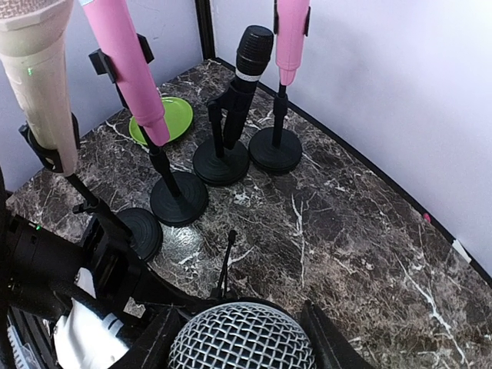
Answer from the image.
From the middle of the image, which direction, right or left, should a sideways sweep go so that it meets the microphone @ <108, 15> on its way to the border?
A. right B. left
Answer: B
Would shifting the gripper slightly rightward, as seen by the camera, bring it nearer to the microphone @ <108, 15>?
A. yes B. no
Answer: B
